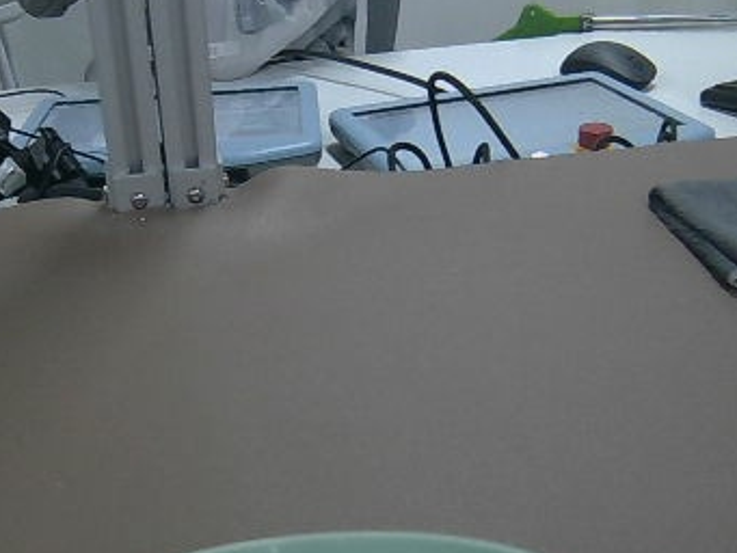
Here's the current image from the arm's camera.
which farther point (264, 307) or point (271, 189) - point (271, 189)
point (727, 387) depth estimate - 422 millimetres
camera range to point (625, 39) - 1364 millimetres
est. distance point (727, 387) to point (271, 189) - 295 millimetres
